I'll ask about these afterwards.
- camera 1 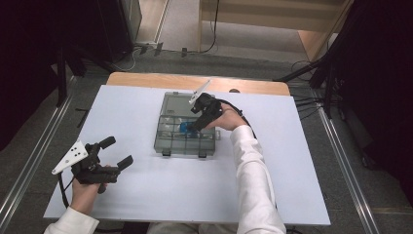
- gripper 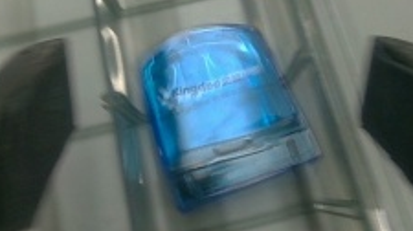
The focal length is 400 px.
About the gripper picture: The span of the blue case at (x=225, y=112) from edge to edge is 0.051 meters.
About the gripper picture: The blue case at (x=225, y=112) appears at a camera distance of 0.140 meters.
